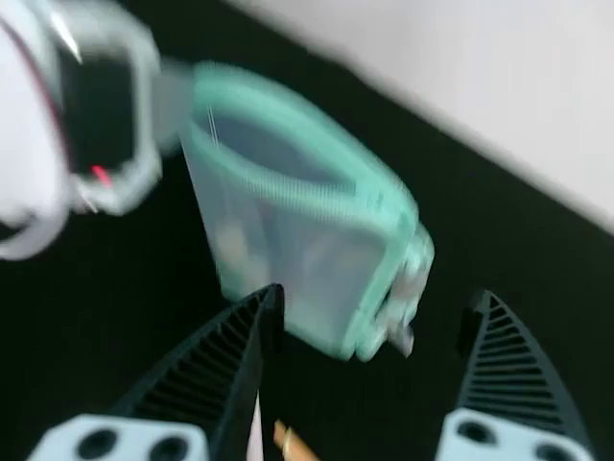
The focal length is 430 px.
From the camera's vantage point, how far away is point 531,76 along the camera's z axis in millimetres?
401

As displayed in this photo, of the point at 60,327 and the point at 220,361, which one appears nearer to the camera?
the point at 220,361

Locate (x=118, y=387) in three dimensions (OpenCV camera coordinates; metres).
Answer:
(-0.153, 0.120, 0.334)

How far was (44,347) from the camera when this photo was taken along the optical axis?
342 mm

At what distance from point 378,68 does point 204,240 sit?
0.926 feet

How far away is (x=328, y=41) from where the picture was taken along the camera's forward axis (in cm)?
52.6

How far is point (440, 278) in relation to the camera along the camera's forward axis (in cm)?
39.3

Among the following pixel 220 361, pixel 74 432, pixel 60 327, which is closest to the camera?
pixel 74 432

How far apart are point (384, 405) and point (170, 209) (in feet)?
0.844

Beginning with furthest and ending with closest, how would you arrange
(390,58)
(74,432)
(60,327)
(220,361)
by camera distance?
(390,58)
(60,327)
(220,361)
(74,432)

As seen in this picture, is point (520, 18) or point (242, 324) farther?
point (520, 18)

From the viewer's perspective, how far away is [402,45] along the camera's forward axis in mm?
468

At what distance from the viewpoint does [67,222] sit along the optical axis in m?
0.398

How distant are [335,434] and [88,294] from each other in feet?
0.761

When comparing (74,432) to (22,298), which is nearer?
(74,432)

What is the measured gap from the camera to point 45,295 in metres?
0.363

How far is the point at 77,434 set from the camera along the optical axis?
7.2 cm

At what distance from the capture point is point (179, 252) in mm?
390

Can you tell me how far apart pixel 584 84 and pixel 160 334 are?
417 mm

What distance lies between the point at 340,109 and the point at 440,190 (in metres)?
0.147

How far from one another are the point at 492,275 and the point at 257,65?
1.161ft

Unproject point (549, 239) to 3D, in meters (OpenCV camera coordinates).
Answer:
(0.224, 0.009, 0.420)

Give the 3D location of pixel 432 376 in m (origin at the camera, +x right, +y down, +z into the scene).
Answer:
(0.092, 0.118, 0.350)
